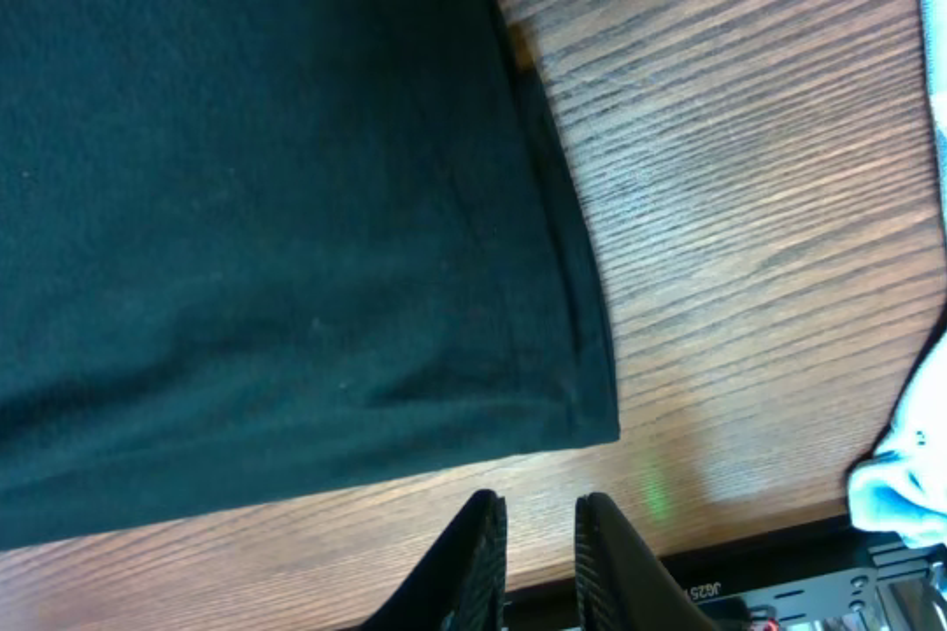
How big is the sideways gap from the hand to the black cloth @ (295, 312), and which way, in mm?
Left by 75 millimeters.

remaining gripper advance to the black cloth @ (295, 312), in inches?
3.4 inches.

